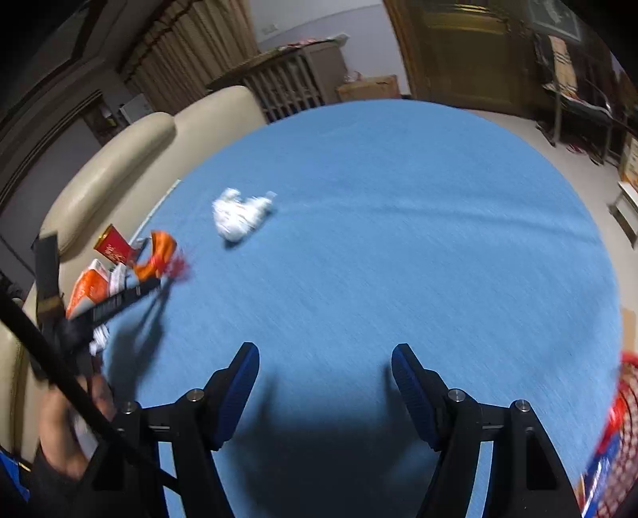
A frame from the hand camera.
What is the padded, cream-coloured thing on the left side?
It looks like a cream padded sofa or chair.
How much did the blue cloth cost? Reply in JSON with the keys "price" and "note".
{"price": null, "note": "The photo can't show what the cloth cost."}
Please determine how far apart the surface at (432,243) and the crumpled tissue at (239,217) are. Use mm. Just the number.
199
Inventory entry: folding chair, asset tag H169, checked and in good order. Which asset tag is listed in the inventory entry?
Asset tag H169
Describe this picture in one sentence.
A wide-angle view over a round, blue-covered surface in a room, with dark gripper jaws at the bottom edge, a second dark gripper with a hand near it at the left, and a cream padded seat and other furniture around.
Which one's nearer, the surface at (162,409) or the crumpled tissue at (239,217)?
surface at (162,409)
Give me the depth of the surface at (220,154). Use mm. Just the number.
563
How much distance lies between the surface at (468,366) and the surface at (149,355), point to point? Use mm. Just the number.
306
